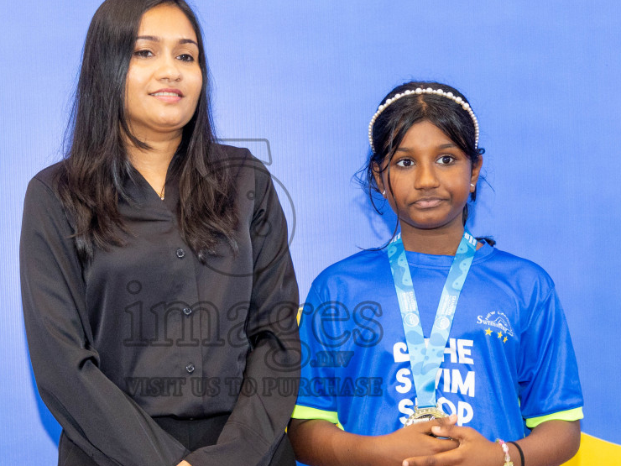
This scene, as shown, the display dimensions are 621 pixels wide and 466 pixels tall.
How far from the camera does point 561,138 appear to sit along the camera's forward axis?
266cm

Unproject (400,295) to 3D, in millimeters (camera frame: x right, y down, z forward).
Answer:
(181, 126, 1898)

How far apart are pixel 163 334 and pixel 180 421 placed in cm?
17

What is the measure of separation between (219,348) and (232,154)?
428 mm

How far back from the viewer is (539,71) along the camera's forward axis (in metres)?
2.67

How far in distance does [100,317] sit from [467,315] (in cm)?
72

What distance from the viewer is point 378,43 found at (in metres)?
2.64

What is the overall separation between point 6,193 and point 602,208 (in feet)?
5.46

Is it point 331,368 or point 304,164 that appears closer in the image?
point 331,368

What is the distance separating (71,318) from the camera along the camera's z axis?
1682 mm

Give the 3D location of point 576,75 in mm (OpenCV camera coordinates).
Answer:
(737, -438, 2672)

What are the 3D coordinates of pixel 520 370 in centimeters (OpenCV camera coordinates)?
(42, 28, 191)

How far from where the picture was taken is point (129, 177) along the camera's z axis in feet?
5.96

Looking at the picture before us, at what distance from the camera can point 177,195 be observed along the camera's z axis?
1832 mm

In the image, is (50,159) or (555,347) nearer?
(555,347)

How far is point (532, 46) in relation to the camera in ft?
8.75

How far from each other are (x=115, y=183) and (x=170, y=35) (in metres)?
0.32

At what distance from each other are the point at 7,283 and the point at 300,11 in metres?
1.12

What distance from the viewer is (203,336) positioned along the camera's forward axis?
1.73 metres

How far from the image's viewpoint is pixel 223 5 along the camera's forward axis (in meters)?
2.61

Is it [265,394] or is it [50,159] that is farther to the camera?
[50,159]
